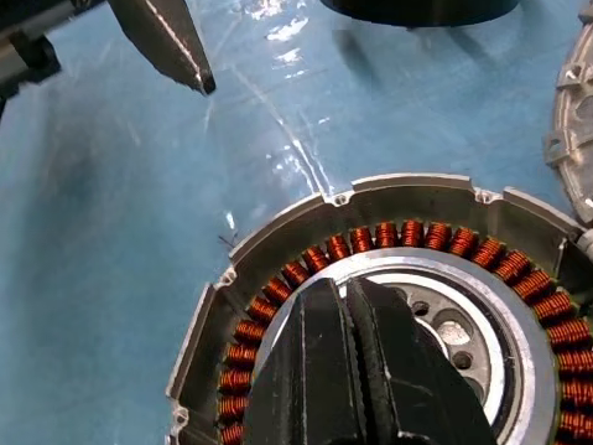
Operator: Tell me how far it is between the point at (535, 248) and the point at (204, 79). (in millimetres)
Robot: 82 millimetres
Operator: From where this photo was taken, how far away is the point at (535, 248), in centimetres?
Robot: 11.0 centimetres
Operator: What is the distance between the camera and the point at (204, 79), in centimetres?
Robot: 10.9 centimetres
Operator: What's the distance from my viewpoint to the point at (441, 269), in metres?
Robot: 0.110 metres
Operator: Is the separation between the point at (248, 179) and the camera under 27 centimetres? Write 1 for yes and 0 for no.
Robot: 1
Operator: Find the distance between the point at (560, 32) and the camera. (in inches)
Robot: 7.7 inches
